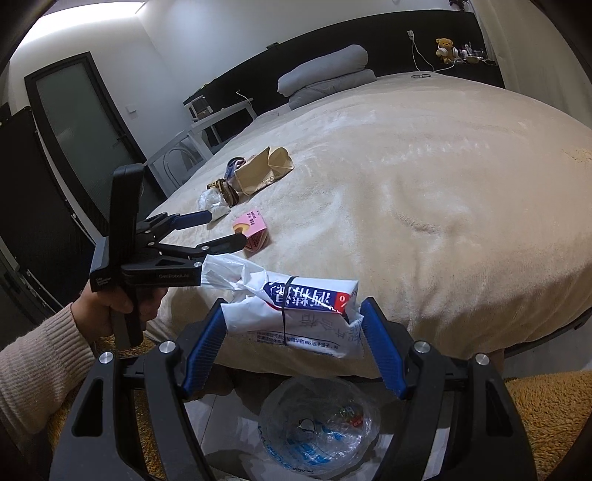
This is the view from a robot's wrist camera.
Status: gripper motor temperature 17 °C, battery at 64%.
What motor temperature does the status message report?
The status message reports a gripper motor temperature of 17 °C.
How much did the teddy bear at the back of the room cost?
The photo doesn't show what the teddy bear cost, so I can't tell.
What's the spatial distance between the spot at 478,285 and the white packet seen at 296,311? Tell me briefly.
roughly 15 cm
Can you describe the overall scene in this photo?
This is a bedroom seen through a wide-angle camera, with a large bed under a cream cover and folded grey bedding near its dark headboard. In front, a gripper with black and blue jaws holds a crumpled white package, while a hand on the left holds another black gripper. A few small items rest on the bed, and a clear plastic-lined bin stands on the floor below.
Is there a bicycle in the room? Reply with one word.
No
